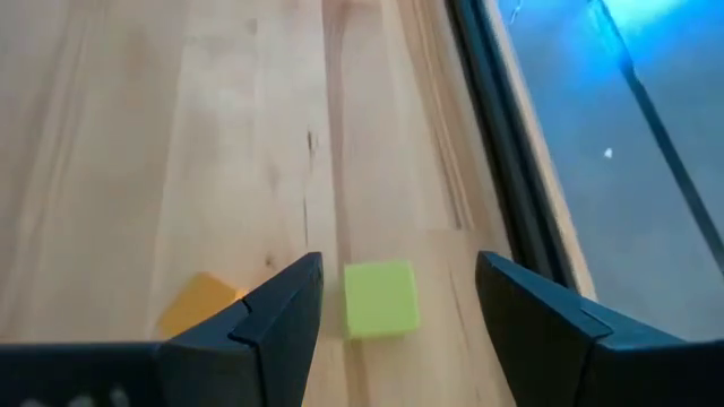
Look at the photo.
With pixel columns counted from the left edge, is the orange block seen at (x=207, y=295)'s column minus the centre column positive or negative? negative
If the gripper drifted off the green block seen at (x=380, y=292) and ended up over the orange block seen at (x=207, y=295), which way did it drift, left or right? left
